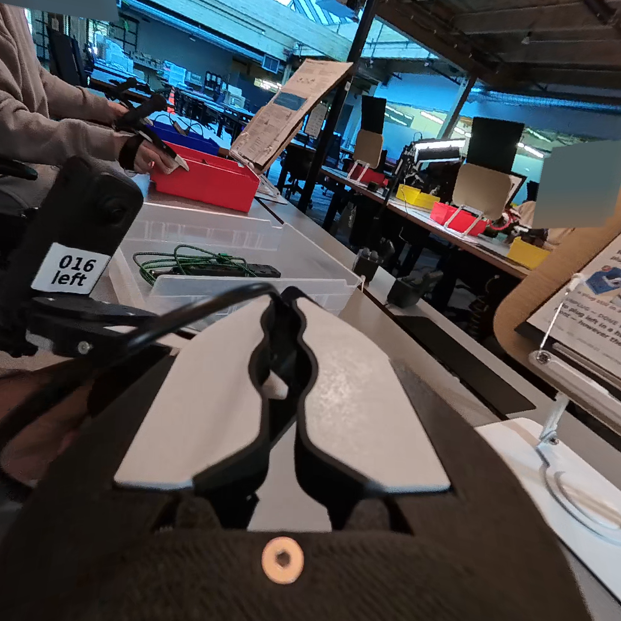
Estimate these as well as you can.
What is the distance between the camera and point [27, 440]? (Unit: centimetres) Return JSON.
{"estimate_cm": 16.2}
What depth would a depth sensor at the camera report for point [63, 330]? (Unit: centimetres) Return JSON.
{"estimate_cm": 14.8}
Which is nearest the camera out of point [385, 464] and point [513, 325]? Return JSON.
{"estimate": "point [385, 464]"}
Estimate the distance between the camera and point [537, 365]. (Unit: centimetres) Return JSON.
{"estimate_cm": 35.7}
Measure how much further back point [441, 274] is relative to point [506, 401]. (Unit: centimetres) Return JSON.
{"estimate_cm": 17.6}
